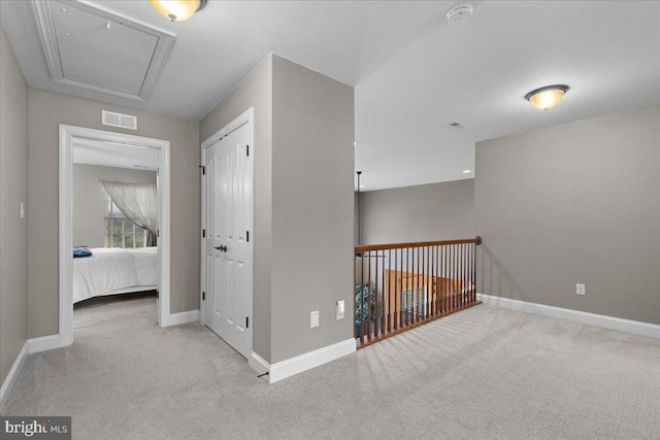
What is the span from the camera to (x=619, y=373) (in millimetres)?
2287

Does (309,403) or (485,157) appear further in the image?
(485,157)

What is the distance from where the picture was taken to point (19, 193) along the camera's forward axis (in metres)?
2.34

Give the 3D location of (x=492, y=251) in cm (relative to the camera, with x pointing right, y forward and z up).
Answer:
(227, 431, -45)

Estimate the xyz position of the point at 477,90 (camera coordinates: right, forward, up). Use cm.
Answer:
(137, 285, 120)

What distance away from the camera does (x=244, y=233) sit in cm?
257

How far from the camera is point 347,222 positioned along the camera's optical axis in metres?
2.66

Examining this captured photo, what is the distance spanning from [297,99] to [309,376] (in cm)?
205

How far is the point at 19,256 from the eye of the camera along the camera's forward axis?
92.4 inches

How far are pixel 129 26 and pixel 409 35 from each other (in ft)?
5.76

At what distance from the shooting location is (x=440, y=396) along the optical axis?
1971mm

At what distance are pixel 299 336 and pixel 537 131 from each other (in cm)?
381

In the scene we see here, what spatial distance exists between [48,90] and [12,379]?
2.37 m

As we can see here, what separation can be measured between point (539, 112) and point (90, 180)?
7.97 meters

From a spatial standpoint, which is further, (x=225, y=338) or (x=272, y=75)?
(x=225, y=338)

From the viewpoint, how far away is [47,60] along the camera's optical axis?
2246mm

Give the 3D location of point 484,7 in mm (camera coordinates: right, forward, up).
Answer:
(897, 1792, 1237)

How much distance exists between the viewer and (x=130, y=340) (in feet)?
9.62

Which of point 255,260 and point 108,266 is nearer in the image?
point 255,260

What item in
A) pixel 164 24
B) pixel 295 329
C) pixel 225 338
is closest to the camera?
pixel 164 24

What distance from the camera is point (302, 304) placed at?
2.34 m

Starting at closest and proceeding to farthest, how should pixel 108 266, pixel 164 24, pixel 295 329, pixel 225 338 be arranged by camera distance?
pixel 164 24, pixel 295 329, pixel 225 338, pixel 108 266

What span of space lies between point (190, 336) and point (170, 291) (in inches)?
24.6
